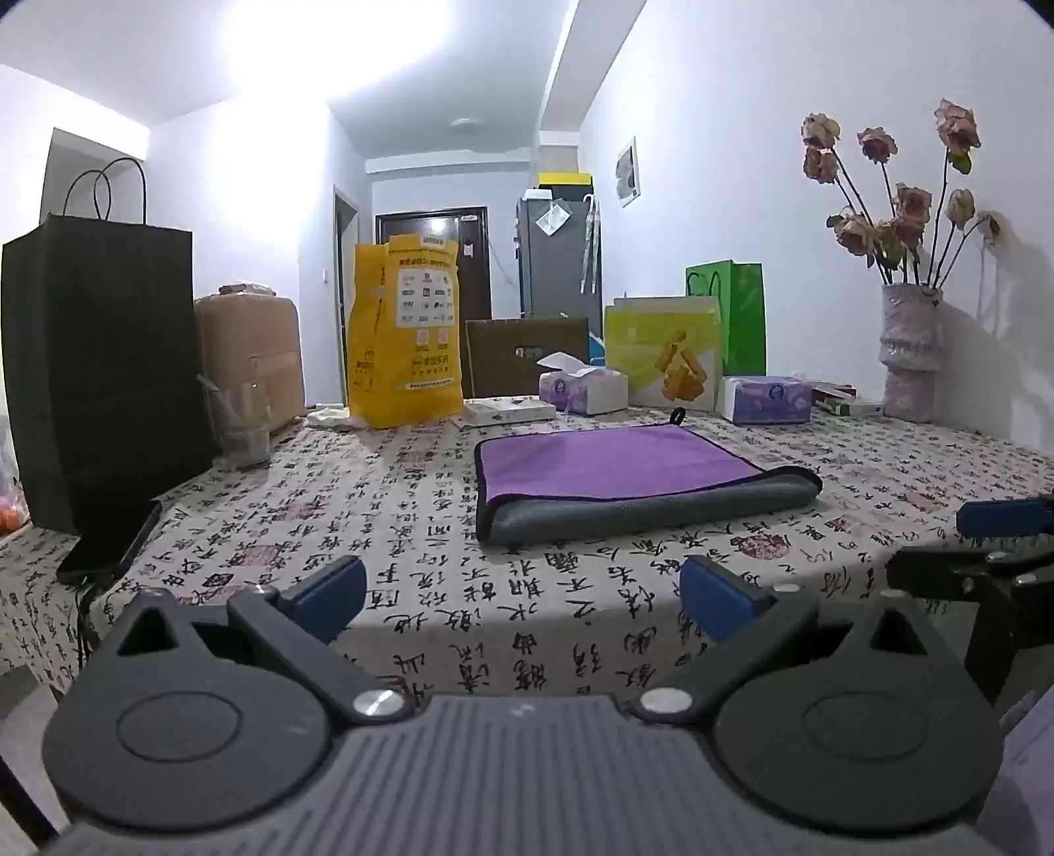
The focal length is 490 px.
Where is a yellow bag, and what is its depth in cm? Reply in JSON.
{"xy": [404, 351], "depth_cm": 75.9}
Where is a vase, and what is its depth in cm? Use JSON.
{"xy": [913, 346], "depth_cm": 64.1}
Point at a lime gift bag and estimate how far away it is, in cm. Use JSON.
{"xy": [737, 286], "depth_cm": 82.2}
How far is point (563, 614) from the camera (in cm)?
26.5
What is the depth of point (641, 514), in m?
0.369
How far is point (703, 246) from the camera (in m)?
1.746
